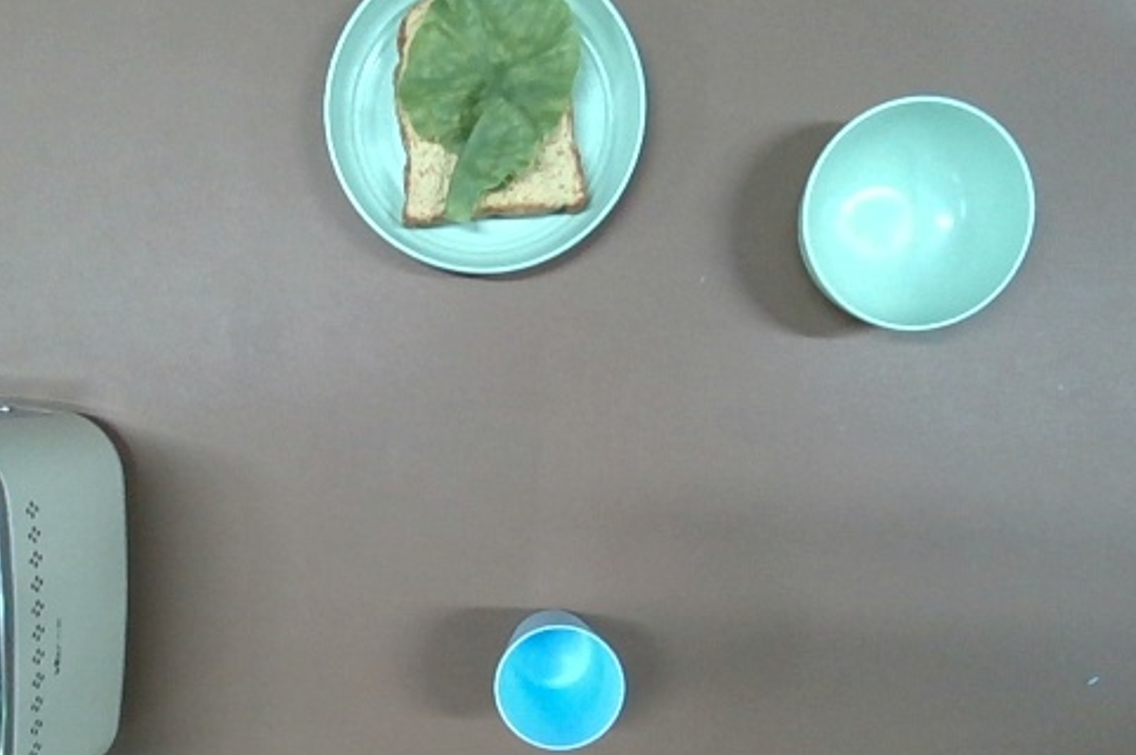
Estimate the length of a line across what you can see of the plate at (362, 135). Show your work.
Real size ~ 20.1 cm
Opposite edges: (324, 107), (645, 107)
Apparent size = 645 - 324 = 321 px
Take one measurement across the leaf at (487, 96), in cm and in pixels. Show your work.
Real size ~ 10.1 cm
Opposite edges: (409, 47), (547, 134)
Apparent size = sqrt((547 - 409)**2 + (134 - 47)**2) = 163 px
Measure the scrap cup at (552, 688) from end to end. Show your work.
Real size ~ 8.2 cm
Opposite edges: (512, 729), (601, 640)
Apparent size = sqrt((601 - 512)**2 + (729 - 640)**2) = 126 px
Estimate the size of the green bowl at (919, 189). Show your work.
Real size ~ 13.5 cm
Opposite edges: (917, 97), (917, 329)
Apparent size = 329 - 97 = 232 px
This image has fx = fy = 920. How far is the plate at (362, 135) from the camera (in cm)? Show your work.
Distance = focal length * real size / apparent size = 920 * 20.1 / 321 = 57.6 cm
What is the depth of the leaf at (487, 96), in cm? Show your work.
Distance = focal length * real size / apparent size = 920 * 10.1 / 163 = 57.0 cm
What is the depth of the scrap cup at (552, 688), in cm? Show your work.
Distance = focal length * real size / apparent size = 920 * 8.2 / 126 = 59.9 cm
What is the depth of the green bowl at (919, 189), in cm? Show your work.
Distance = focal length * real size / apparent size = 920 * 13.5 / 232 = 53.5 cm
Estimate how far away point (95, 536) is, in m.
0.558
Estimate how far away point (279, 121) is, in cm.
59.4
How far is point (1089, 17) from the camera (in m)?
0.571
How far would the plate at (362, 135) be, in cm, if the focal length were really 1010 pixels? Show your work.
Distance = focal length * real size / apparent size = 1010 * 20.1 / 321 = 63.2 cm
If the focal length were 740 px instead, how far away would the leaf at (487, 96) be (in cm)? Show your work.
Distance = focal length * real size / apparent size = 740 * 10.1 / 163 = 45.9 cm
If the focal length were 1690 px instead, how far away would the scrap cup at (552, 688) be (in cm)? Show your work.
Distance = focal length * real size / apparent size = 1690 * 8.2 / 126 = 110.0 cm
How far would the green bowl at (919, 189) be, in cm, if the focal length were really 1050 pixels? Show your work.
Distance = focal length * real size / apparent size = 1050 * 13.5 / 232 = 61.1 cm
